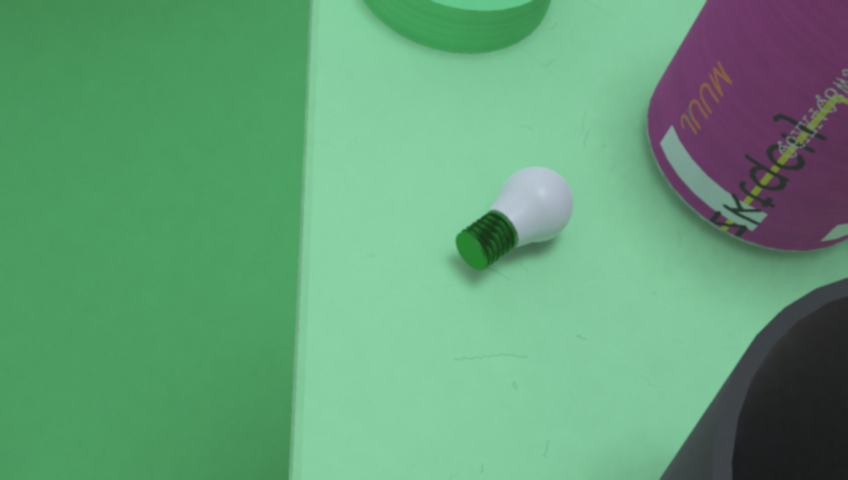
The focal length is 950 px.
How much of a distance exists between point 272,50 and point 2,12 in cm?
37.3

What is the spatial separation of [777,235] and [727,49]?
0.06 m

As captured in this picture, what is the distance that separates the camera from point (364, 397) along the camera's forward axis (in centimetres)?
23.2

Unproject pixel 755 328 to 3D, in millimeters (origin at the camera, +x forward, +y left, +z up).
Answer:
(261, -91, -24)

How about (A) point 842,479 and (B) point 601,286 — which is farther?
(B) point 601,286

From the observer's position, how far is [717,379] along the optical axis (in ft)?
0.82

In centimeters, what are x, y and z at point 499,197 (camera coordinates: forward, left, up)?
(25.2, -2.0, 1.1)

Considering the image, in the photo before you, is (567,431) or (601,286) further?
(601,286)

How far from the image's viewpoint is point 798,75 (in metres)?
0.22

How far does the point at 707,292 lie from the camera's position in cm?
26.5

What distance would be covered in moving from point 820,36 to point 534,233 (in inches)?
3.26

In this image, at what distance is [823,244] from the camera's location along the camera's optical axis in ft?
0.89

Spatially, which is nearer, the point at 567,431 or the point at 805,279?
the point at 567,431

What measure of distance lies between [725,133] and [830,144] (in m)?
0.03

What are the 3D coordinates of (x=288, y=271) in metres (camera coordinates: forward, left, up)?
(1.190, 0.170, -0.040)

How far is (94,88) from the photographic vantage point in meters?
1.28

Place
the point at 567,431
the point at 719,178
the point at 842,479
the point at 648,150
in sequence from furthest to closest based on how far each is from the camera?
the point at 648,150 > the point at 719,178 > the point at 567,431 > the point at 842,479

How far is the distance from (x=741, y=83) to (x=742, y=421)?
89 millimetres

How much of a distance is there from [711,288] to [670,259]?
0.045 feet

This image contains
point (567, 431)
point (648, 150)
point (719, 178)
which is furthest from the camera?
point (648, 150)

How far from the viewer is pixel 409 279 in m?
0.25

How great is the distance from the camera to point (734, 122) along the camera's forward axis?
0.24 metres

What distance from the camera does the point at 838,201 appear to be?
0.814ft
